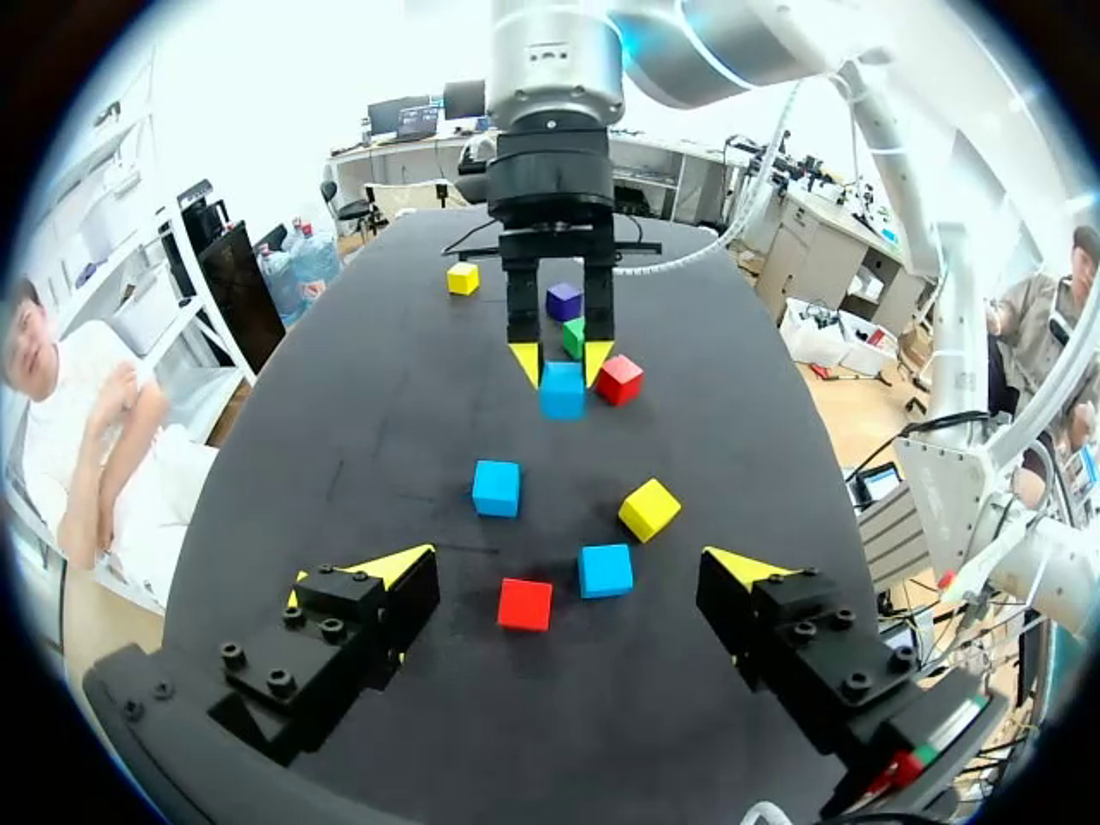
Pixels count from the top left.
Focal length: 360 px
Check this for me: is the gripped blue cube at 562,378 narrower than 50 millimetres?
Yes.
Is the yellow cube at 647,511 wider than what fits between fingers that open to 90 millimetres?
No.
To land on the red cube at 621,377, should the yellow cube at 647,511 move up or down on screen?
up
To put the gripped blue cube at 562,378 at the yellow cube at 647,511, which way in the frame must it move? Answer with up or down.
down
